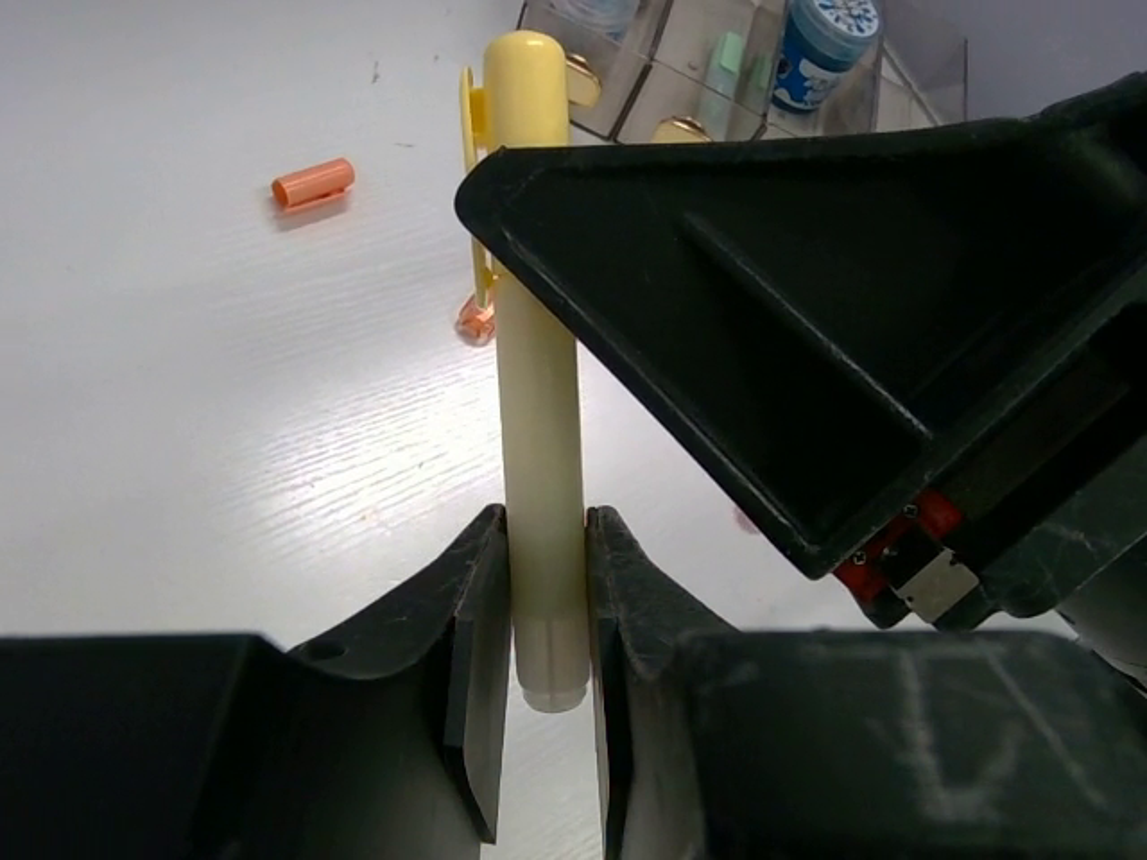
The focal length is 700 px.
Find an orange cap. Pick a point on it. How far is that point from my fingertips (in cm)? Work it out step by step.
Where the fingertips would meet: pixel (550, 516), depth ≈ 14.9 cm
Orange cap: pixel (312, 187), depth ≈ 35.3 cm
Ahead = object depth - fingertip depth = 35.3 - 14.9 = 20.4 cm
Right of the fingertips ≈ -12.9 cm
Down from the fingertips ≈ -14.4 cm
Total distance = √(ahead² + right² + down²) = √(20.4² + (-12.9)² + (-14.4)²) = 28.1 cm
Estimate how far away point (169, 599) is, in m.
0.283
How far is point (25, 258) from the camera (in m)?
0.310
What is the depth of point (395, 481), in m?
0.331
